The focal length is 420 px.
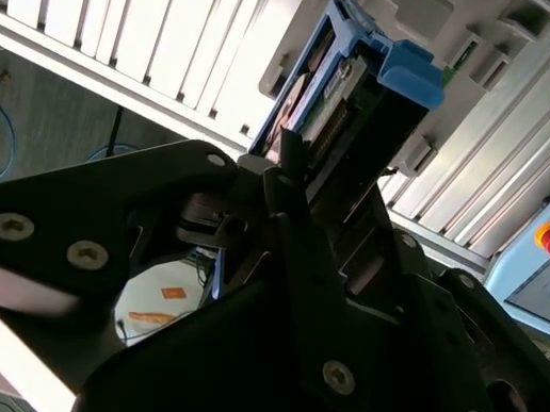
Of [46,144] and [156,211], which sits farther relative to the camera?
[46,144]

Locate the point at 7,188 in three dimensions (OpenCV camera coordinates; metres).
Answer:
(-0.048, -0.003, 0.077)

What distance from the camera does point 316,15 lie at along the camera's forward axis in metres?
0.41

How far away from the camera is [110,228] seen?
0.08 metres

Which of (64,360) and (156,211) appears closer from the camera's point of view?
(64,360)

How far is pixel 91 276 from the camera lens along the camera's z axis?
69 millimetres

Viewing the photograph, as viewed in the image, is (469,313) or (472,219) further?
(472,219)

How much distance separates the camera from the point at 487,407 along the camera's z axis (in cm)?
7.2

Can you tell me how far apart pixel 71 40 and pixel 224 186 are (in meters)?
0.43

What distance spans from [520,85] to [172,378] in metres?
0.47

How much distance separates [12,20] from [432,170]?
0.48m

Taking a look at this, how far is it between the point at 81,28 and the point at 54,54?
47 mm

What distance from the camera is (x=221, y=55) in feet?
1.46

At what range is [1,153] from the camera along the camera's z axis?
4.990 feet

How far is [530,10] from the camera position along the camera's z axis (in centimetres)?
36.0

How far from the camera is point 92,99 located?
1365 mm

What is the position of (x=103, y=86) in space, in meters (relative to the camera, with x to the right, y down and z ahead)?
(-0.192, -0.134, 0.477)

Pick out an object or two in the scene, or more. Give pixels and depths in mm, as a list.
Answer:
- disk [349, 82]: 136 mm
